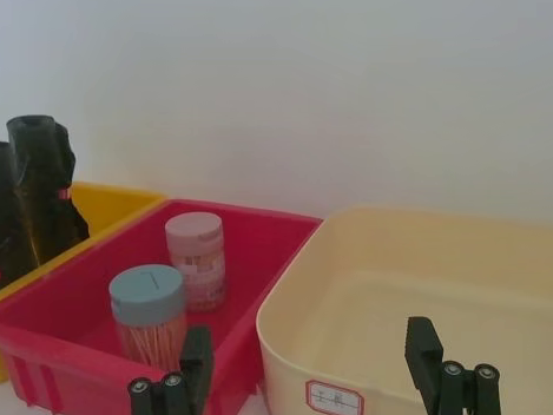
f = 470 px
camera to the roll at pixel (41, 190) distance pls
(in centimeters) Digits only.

44.0

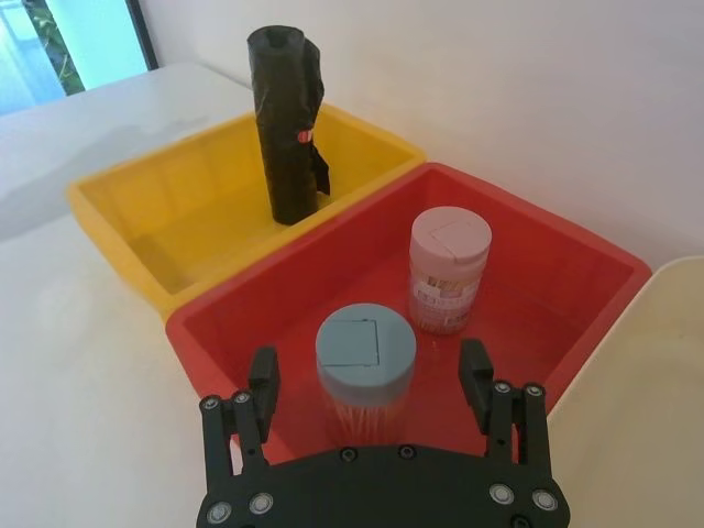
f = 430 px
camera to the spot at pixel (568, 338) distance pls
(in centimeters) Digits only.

30.3

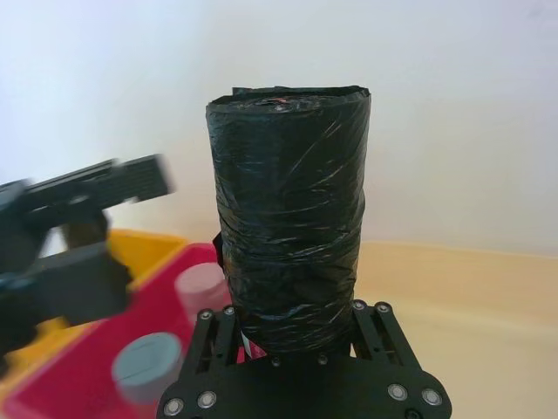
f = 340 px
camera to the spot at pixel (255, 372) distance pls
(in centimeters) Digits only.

10.9

